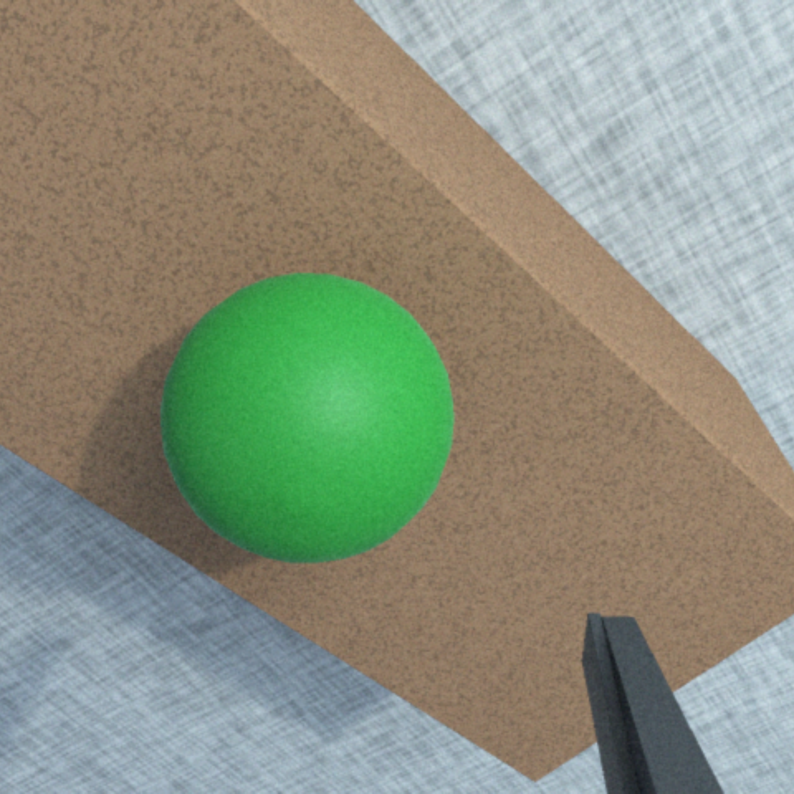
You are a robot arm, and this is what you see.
aligned with the box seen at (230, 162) within 1cm?
[1] Yes [2] No
[2]
Is the gripper going to be short of the ball even after moving 2.8cm in the direction it points?
[1] Yes [2] No
[1]
How far left or right should I steer the arm to line up with the ball, in centimetres?
0.5cm to the right
